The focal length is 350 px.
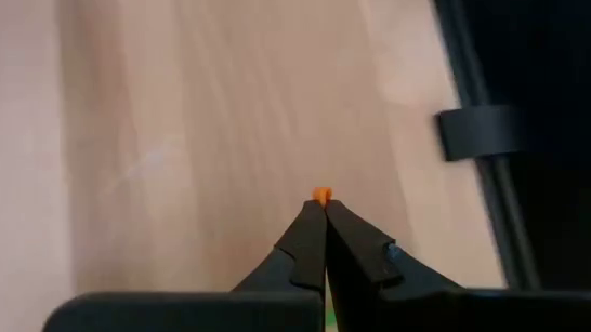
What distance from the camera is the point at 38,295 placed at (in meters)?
0.119

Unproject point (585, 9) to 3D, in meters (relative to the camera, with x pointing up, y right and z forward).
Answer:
(0.091, 0.168, 0.204)

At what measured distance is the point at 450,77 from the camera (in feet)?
0.610

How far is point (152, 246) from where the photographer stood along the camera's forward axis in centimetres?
13.2

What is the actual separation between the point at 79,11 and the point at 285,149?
0.338 ft

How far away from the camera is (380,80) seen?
17.4cm

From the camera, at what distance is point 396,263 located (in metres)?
0.067

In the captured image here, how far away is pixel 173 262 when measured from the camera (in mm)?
133

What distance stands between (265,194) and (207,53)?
6.7 centimetres

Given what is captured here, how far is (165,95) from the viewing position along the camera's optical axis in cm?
14.4

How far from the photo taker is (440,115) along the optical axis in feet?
0.577

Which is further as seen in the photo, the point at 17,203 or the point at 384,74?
the point at 384,74

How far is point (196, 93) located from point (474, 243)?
0.482 ft

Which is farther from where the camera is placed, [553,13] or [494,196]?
[553,13]

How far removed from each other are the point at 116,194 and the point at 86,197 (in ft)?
0.035

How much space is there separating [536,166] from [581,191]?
0.100 ft

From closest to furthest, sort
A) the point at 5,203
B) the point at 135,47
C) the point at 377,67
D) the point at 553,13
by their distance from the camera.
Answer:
the point at 5,203 < the point at 135,47 < the point at 377,67 < the point at 553,13

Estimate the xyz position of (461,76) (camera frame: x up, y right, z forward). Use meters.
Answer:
(0.048, 0.089, 0.188)

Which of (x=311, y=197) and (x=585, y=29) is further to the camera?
(x=585, y=29)

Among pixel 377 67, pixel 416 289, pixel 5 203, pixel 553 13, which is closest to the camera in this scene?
pixel 416 289

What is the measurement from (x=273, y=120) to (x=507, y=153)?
12.0cm

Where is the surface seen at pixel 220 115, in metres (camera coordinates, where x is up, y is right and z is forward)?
(0.022, -0.032, 0.149)

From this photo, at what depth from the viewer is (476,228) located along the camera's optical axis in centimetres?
17.2
